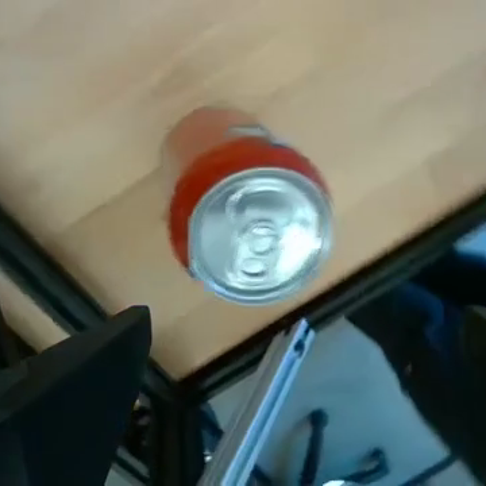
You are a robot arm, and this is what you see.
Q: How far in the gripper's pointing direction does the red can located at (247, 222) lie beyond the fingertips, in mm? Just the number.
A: 54
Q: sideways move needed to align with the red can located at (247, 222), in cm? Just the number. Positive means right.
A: -1.5
